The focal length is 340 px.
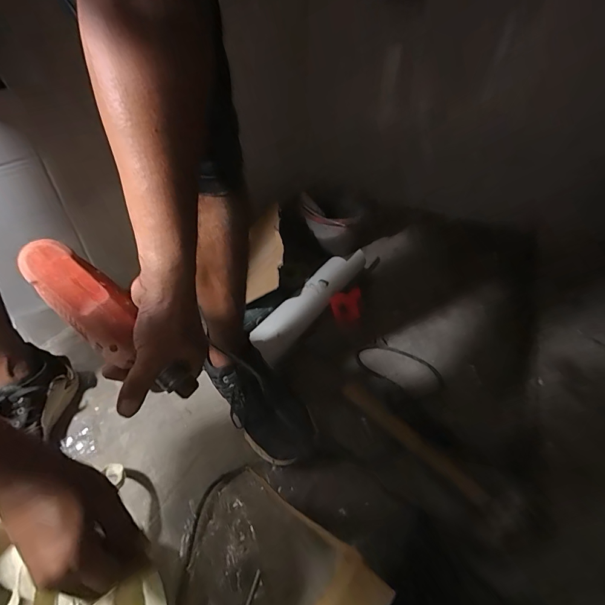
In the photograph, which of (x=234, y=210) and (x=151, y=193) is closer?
(x=151, y=193)

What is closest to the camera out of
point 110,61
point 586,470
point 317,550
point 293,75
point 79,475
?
point 110,61

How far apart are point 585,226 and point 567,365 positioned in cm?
68.5

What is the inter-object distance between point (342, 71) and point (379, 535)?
1.502 meters

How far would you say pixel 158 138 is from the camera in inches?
11.49

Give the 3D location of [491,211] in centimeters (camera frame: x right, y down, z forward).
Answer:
(84.2, -40.6, 153.0)

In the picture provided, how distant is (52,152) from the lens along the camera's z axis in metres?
0.612

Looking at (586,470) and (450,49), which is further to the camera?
(450,49)

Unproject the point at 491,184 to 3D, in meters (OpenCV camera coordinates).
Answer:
(0.823, -0.517, 1.502)

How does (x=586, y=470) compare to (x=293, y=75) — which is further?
(x=293, y=75)

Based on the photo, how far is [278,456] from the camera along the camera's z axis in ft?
1.764

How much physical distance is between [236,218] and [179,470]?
403 millimetres

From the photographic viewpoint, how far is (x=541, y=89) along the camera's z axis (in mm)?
1100

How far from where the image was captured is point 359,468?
52.3 cm

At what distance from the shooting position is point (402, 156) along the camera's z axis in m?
1.906

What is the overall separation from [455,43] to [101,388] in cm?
172.2

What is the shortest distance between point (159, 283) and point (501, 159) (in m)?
1.591

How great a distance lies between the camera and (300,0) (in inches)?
48.55

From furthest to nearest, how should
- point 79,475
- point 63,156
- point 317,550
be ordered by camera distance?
point 63,156
point 317,550
point 79,475

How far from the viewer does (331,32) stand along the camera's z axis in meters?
1.278

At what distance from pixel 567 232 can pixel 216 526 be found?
136.2cm

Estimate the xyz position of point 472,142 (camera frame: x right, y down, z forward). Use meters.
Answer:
(0.739, -0.696, 1.499)

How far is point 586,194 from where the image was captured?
1.110 metres
